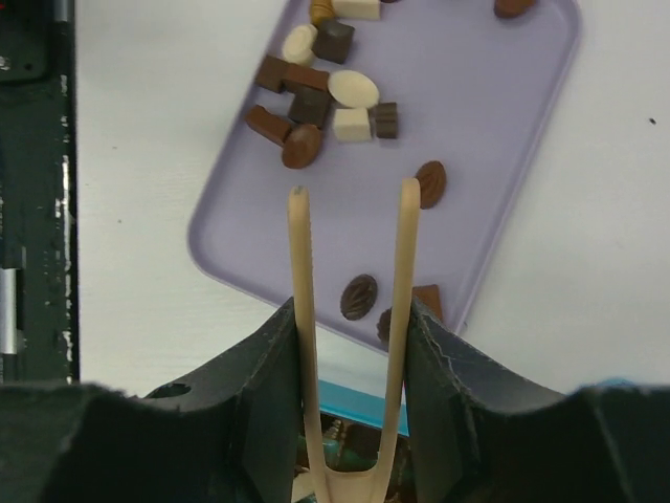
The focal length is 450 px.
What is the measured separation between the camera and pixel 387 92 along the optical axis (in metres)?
0.351

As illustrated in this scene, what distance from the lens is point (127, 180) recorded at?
377mm

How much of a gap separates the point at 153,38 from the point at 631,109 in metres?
0.385

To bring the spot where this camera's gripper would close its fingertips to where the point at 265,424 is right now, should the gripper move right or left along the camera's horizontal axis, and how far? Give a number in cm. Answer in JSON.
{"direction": "left", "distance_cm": 1.8}

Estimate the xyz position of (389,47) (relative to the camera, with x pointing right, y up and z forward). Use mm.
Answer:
(43, 159, 352)

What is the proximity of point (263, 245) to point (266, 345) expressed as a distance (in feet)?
0.856

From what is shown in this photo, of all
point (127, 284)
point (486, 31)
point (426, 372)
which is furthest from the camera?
point (127, 284)

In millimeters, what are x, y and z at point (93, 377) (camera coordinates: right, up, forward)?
(-192, -101, 370)

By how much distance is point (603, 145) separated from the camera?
0.330 metres

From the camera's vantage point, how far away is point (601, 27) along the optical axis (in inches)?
13.20

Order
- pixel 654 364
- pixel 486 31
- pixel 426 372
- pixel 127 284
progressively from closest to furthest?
1. pixel 426 372
2. pixel 654 364
3. pixel 486 31
4. pixel 127 284

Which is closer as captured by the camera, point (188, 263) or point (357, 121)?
point (357, 121)

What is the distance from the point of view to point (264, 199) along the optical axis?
35.9cm

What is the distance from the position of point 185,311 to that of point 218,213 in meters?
0.082

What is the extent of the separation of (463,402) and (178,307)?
33.3cm

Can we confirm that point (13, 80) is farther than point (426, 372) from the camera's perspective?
Yes

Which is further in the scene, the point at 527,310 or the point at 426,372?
the point at 527,310

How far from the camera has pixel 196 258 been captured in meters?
0.356

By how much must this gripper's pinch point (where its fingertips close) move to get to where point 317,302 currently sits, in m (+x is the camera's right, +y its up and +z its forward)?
(-0.019, -0.022, 0.198)

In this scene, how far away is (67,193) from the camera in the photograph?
0.382 metres

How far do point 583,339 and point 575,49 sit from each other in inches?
8.55

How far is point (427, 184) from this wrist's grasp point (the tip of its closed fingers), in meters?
0.201

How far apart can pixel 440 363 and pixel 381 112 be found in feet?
0.895

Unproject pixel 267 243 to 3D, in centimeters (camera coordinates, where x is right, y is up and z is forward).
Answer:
(-5.2, 0.6, 35.6)

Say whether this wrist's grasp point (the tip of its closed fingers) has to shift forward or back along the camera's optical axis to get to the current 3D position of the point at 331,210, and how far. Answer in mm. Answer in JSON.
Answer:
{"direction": "forward", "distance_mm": 202}

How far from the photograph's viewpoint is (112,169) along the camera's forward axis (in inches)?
14.92

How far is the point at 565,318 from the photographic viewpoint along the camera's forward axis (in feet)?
1.067
